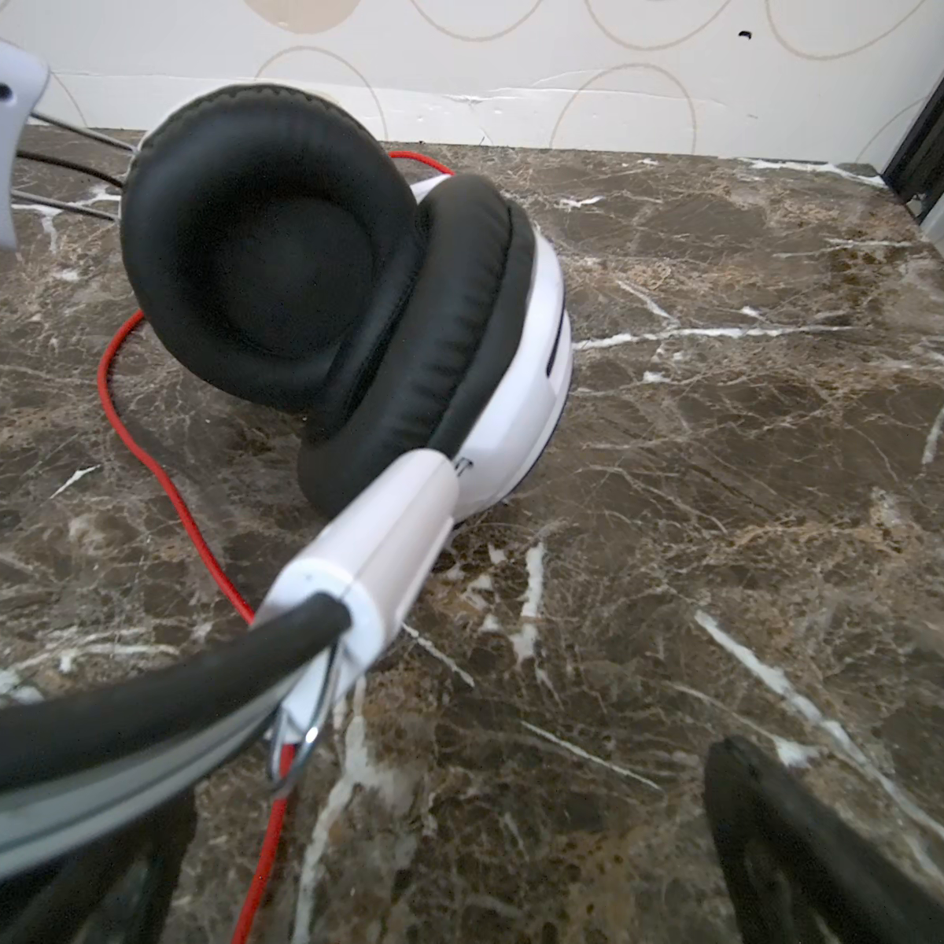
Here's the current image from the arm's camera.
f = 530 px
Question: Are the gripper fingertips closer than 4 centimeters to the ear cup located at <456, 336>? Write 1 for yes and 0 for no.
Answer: 0

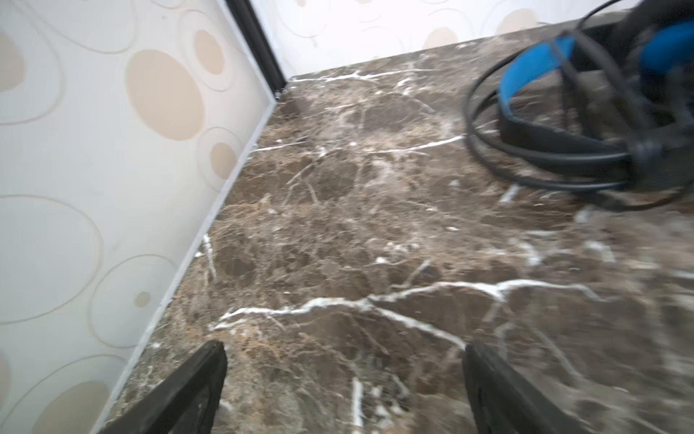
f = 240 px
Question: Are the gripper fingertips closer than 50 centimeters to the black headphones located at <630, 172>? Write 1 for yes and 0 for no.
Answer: 1

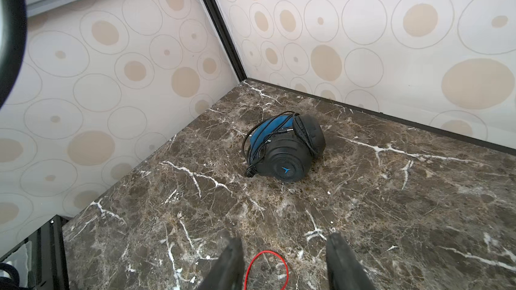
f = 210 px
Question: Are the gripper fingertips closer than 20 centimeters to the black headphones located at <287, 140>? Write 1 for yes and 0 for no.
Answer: 0

